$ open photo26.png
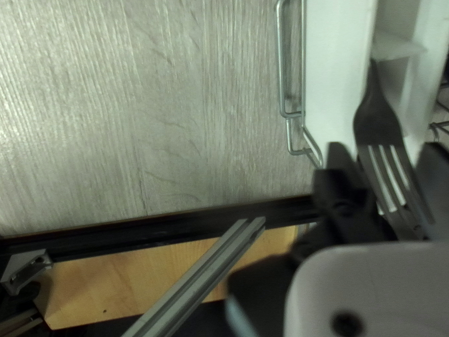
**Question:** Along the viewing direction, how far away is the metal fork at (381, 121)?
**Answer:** 16.1 centimeters from the camera.

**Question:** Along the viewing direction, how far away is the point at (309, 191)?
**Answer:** It's 34.4 centimeters away.

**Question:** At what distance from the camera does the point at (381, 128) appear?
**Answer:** It's 16.0 centimeters away.

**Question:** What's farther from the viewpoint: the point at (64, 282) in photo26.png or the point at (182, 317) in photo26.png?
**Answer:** Looks like the point at (64, 282) in photo26.png.

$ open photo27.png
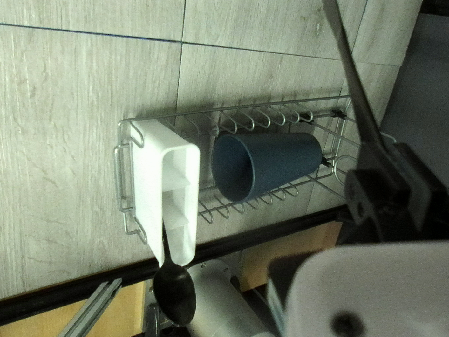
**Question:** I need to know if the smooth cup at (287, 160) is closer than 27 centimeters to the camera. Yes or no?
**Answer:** No

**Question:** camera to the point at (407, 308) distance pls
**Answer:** Close to 6.8 centimeters.

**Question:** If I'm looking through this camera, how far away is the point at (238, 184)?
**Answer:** 47.5 centimeters, roughly.

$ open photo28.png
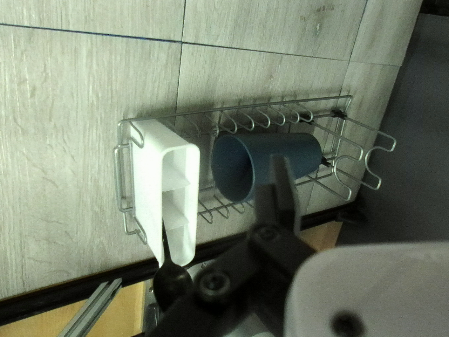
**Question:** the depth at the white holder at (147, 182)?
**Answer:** Roughly 36.7 centimeters.

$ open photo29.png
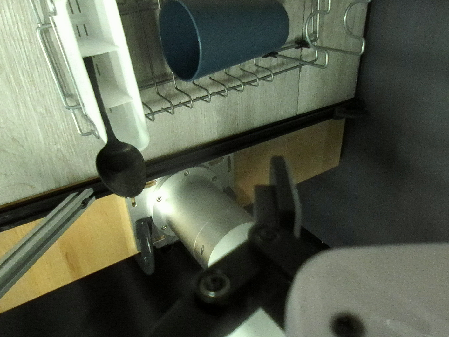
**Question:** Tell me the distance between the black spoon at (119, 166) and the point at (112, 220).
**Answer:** The distance is about 23.4 centimeters.

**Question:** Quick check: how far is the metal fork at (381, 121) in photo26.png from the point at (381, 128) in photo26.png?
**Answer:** Looks like 0.3 centimeters.

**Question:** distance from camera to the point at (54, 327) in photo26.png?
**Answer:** Close to 41.0 centimeters.

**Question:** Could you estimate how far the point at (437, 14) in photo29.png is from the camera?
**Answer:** Depth: 55.2 centimeters.

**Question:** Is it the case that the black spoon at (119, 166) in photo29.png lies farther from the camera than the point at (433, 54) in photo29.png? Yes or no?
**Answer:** No

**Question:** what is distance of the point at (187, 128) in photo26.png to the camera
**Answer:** The depth is 28.1 centimeters.

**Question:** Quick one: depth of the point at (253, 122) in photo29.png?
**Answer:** The depth is 57.4 centimeters.

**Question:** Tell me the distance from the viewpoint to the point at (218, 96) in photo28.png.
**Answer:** That's 45.5 centimeters.

